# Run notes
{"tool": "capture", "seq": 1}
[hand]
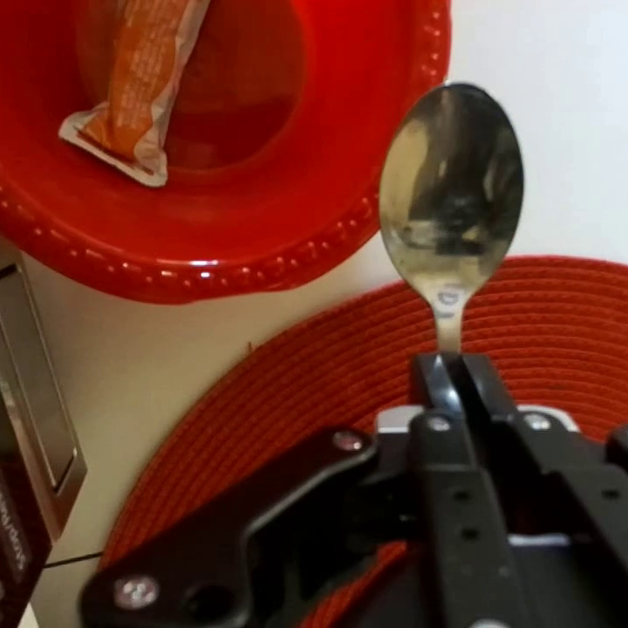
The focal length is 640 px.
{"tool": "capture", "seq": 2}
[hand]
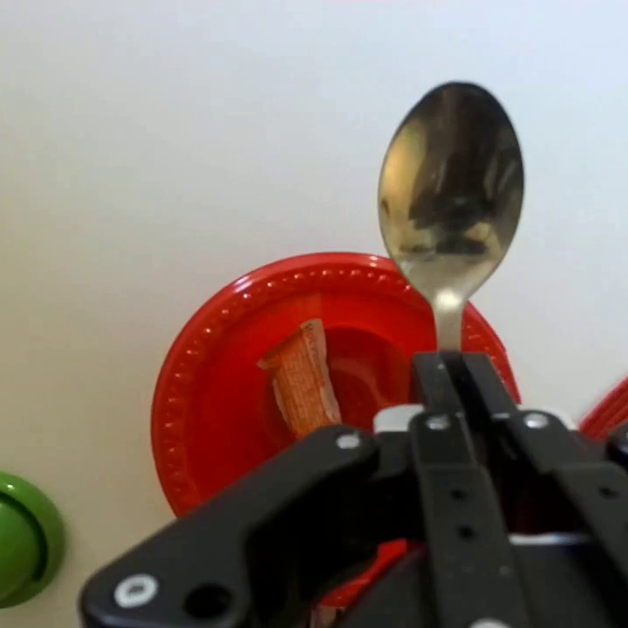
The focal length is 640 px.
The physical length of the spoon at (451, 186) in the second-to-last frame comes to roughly 5.4 cm.
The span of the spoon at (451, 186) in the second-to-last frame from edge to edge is 3.7 cm.
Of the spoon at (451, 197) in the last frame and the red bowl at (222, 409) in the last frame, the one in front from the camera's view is the spoon.
